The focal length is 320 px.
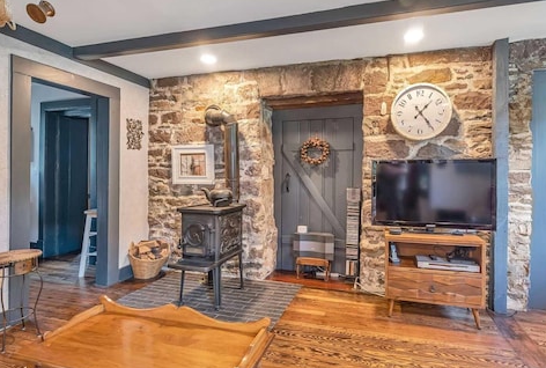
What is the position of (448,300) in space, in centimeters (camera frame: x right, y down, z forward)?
(147, 97, 260)

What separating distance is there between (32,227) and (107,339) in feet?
13.8

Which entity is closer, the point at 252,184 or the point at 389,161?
the point at 389,161

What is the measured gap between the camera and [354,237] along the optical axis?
3557mm

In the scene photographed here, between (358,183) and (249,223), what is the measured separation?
139 centimetres

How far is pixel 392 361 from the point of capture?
213 cm

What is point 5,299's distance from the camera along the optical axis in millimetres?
2679

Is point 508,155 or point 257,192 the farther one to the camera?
point 257,192

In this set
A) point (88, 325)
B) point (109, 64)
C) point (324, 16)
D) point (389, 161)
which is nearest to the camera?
point (88, 325)

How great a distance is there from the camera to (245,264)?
384cm

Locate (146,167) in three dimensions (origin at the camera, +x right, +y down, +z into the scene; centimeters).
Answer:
(-165, -22, 418)

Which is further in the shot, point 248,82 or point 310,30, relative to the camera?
point 248,82

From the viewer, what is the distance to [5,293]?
267 cm

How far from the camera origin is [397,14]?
2220 millimetres

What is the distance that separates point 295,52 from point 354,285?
2569 mm

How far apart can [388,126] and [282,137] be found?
54.0 inches

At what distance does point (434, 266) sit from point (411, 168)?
0.88 metres

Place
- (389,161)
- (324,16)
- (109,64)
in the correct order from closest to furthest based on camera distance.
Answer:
1. (324,16)
2. (389,161)
3. (109,64)

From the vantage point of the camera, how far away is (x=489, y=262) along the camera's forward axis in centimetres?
290

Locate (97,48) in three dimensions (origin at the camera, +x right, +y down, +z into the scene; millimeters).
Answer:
(-1690, -1320, 3089)

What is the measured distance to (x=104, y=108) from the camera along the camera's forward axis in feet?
11.9

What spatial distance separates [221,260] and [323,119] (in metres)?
2.07

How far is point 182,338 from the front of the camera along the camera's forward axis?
159 centimetres
